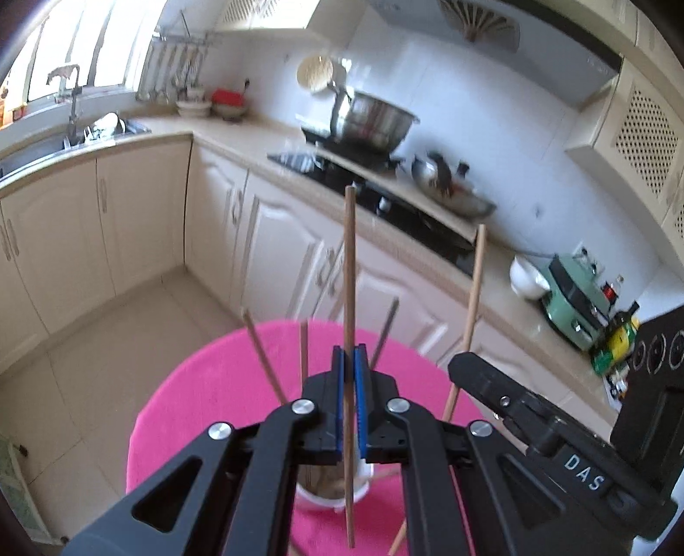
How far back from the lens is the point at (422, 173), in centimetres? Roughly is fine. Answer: About 72 centimetres.
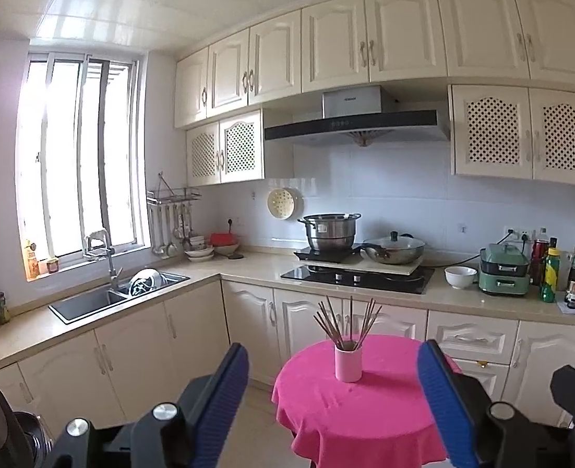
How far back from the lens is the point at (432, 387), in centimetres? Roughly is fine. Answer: About 10 centimetres.
